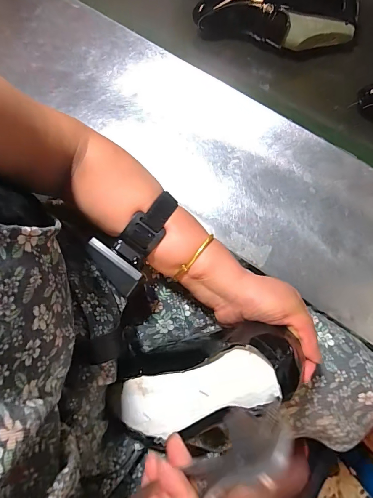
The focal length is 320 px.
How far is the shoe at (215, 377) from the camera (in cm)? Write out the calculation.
Opposite edges: (110, 408), (299, 359)
Real size across the view ≈ 20.3 cm
Size in pixels = sqrt((299 - 110)^2 + (408 - 359)^2) = 195 px
Depth = focal length * real size / size in pixels = 320 * 20.3 / 195 = 33.3 cm
